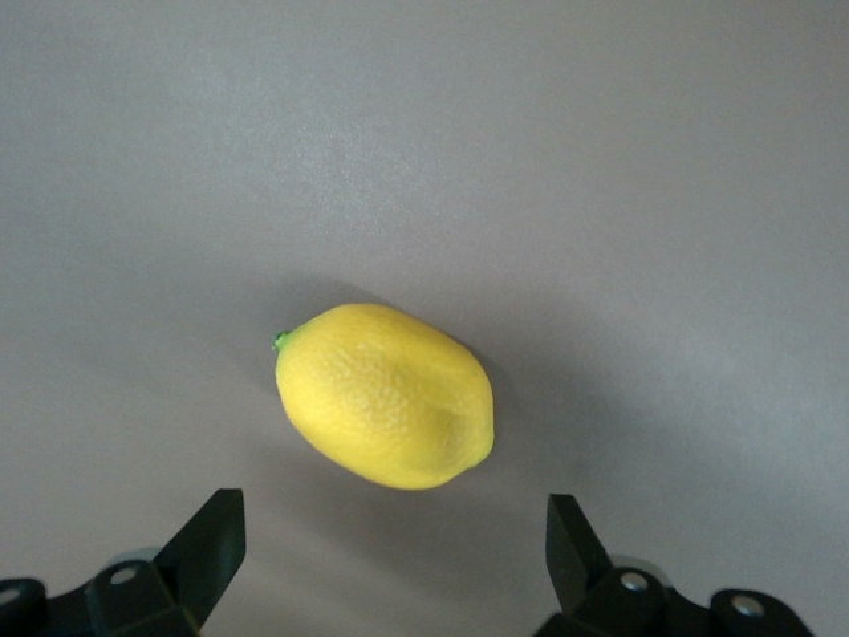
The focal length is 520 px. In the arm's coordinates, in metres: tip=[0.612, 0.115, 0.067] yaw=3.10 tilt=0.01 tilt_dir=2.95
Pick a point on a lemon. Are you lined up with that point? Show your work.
Lemon: at (384, 396)
Going straight down, the gripper lands at: (400, 487)
Error right in the picture ≈ -0.004 m
Error up in the picture ≈ 0.036 m
Picture right, in the arm's axes = (cos(yaw), sin(yaw)) = (cos(3.10), sin(3.10)) = (-0.999, 0.042)
Picture up, in the arm's axes = (-sin(yaw), cos(yaw)) = (-0.042, -0.999)
Move = error right × picture right + error up × picture up = -0.004 × (-0.999, 0.042) + 0.036 × (-0.042, -0.999) = (0.002, -0.036) m
Goal = tip + move = (0.612, 0.115) + (0.002, -0.036) = (0.614, 0.079) m
Distance to move = √(0.002² + (-0.036)²) = 0.036 m
Lined up (within 0.02 m)? 0.036 ≥ 0.02, so no
